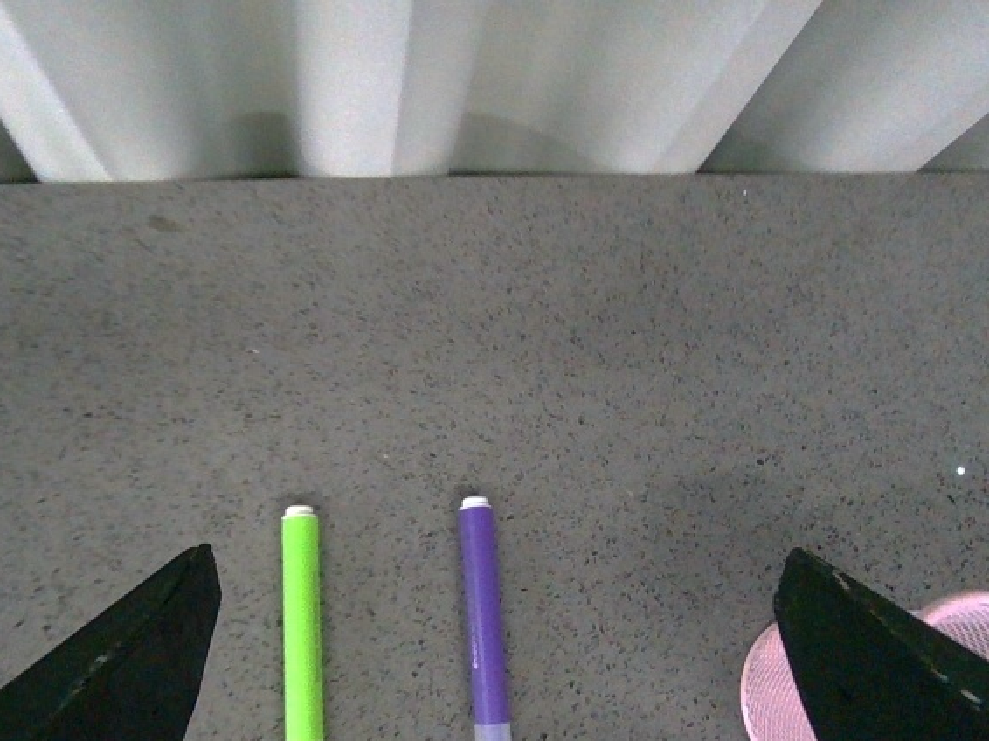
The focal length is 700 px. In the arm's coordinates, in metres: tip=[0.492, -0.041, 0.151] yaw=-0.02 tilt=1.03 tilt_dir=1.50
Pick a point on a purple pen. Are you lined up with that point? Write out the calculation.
Purple pen: pixel (483, 645)
Going straight down, the gripper lands at: (392, 728)
Offset right in the image ≈ 0.036 m
Offset up in the image ≈ 0.034 m
Image right, in the arm's axes = (cos(yaw), sin(yaw)) = (cos(-0.02), sin(-0.02)) = (1.000, -0.020)
Image up, in the arm's axes = (-sin(yaw), cos(yaw)) = (0.020, 1.000)
Move = offset right × image right + offset up × image up = 0.036 × (1.000, -0.020) + 0.034 × (0.020, 1.000) = (0.037, 0.033) m
New position = tip + move = (0.492, -0.041) + (0.037, 0.033) = (0.529, -0.008) m
Length of the move = √(0.037² + 0.033²) = 0.050 m
Lined up (within 0.02 m)? 0.050 ≥ 0.02, so no
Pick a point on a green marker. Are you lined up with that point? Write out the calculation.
Green marker: pixel (303, 656)
Going straight down, the gripper lands at: (392, 728)
Offset right in the image ≈ -0.040 m
Offset up in the image ≈ 0.026 m
Image right, in the arm's axes = (cos(yaw), sin(yaw)) = (cos(-0.02), sin(-0.02)) = (1.000, -0.020)
Image up, in the arm's axes = (-sin(yaw), cos(yaw)) = (0.020, 1.000)
Move = offset right × image right + offset up × image up = -0.040 × (1.000, -0.020) + 0.026 × (0.020, 1.000) = (-0.039, 0.027) m
New position = tip + move = (0.492, -0.041) + (-0.039, 0.027) = (0.453, -0.014) m
Length of the move = √((-0.039)² + 0.027²) = 0.047 m
Lined up (within 0.02 m)? 0.047 ≥ 0.02, so no
